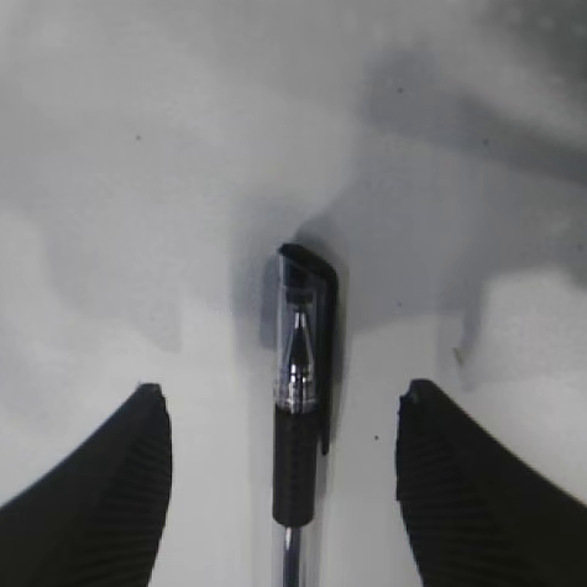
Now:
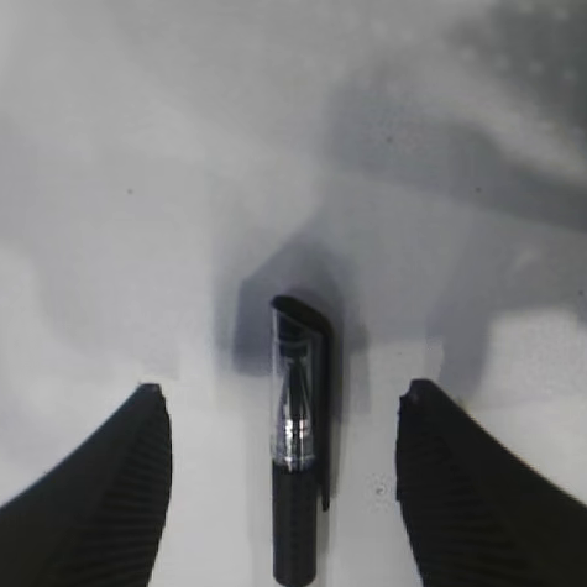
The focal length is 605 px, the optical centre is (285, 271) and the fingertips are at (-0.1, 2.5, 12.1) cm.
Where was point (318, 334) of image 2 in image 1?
[323, 282]
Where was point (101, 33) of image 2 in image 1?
out of view
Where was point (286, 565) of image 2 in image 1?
[285, 506]
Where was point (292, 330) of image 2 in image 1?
[298, 277]
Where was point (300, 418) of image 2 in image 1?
[304, 363]
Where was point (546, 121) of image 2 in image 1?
[553, 75]
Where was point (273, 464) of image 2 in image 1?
[276, 406]
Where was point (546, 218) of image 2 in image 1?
[550, 173]
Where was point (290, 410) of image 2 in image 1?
[294, 355]
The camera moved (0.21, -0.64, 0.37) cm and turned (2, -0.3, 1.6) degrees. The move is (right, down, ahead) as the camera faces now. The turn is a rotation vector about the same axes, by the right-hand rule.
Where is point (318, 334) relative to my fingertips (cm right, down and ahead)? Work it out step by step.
Same point in image 1: (323, 282)
Lens distortion: small
With the camera's turn undone = (323, 282) rotated by (-2, 0.3, -1.6) degrees = (327, 302)
Disparity in y = 302 - 334 = -32 px
Pixels from centre = 302 - 271 = 31 px
Depth = (focal length * move down - pixels from centre * move ahead) / disparity = (605 * (-0.64) - 31 * 0.37) / (-32) = (-387.2 - 11.47) / (-32) = -398.67 / (-32) = 12.5 cm
Right of the camera = (x - centre x) * depth / focal length = (318 - 285) * 12.5 / 605 = 0.7 cm
Down from the camera = (y - centre y) * depth / focal length = (334 - 271) * 12.5 / 605 = 1.3 cm
Offset = (right, down, depth) - fingertips = (0.7, 1.3, 12.5) - (-0.1, 2.5, 12.1) = (0.8, -1.2, 0.4) cm
Between the fingers? maybe
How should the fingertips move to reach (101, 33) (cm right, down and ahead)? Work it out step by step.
Same point in image 1: out of view, so can't triangulate
Depth: about 12.5 cm
Right of the camera = (x - centre x) * depth / focal length = (101 - 285) * 12.5 / 605 = -3.8 cm
Down from the camera = (y - centre y) * depth / focal length = (33 - 271) * 12.5 / 605 = -4.9 cm
Offset = (right, down, depth) - fingertips = (-3.8, -4.9, 12.5) - (-0.1, 2.5, 12.1) = (-3.7, -7.4, 0.4) cm
Between the fingers? no
